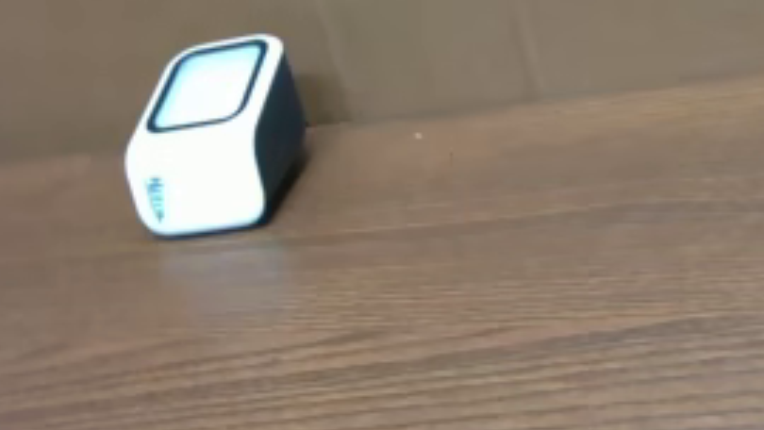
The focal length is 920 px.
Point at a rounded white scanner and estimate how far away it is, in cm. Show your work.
Location: (219, 134)
Opposite edges: (125, 156), (305, 119)
Size in pixels = √((305 − 125)² + (156 − 119)²) = 184 px
Physical size ≈ 12.3 cm
Distance = focal length × physical size ÷ size in pixels = 920 × 12.3 ÷ 184 = 61.5 cm
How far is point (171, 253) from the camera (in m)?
0.576
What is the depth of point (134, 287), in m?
0.548
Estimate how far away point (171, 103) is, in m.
0.605
